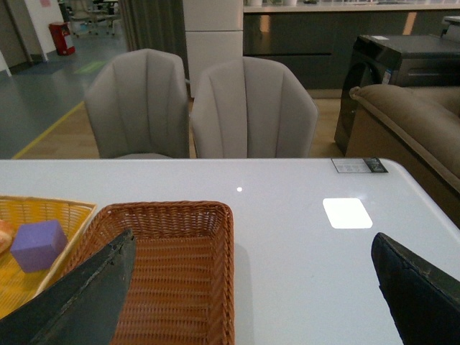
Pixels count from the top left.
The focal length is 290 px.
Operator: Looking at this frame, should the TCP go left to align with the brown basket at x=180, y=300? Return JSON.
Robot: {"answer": true}
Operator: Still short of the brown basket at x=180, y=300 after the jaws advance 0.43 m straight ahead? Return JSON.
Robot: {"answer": false}
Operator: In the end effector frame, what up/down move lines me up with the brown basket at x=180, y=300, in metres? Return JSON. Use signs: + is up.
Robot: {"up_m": -0.310}
